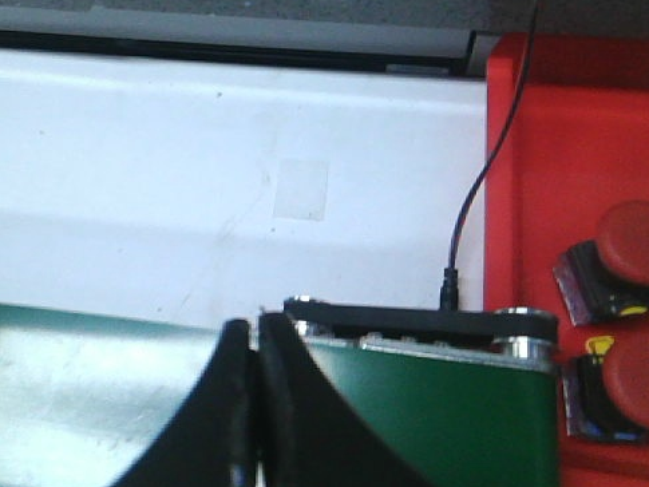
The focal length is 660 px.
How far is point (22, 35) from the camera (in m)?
0.464
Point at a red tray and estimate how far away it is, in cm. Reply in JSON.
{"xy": [596, 142], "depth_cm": 37.6}
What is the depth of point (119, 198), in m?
0.404
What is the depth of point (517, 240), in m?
0.330
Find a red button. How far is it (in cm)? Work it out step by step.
Position in the image: (640, 233)
Endpoints: (639, 201), (639, 284)
Apparent size = 284 − 201 = 83 px
Real size ≈ 3.5 cm
Distance from the camera = focal length × real size / apparent size = 660 × 3.5 / 83 = 27.8 cm
